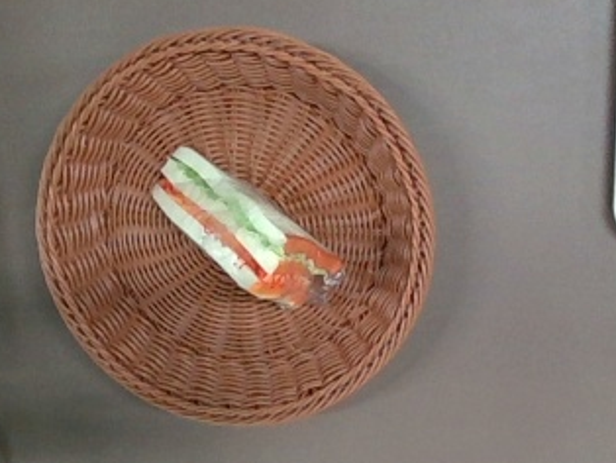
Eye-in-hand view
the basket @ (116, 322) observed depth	60.0 cm
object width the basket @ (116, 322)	29.3 cm
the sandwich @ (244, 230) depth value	50.8 cm
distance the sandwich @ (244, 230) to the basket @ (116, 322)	16.2 cm
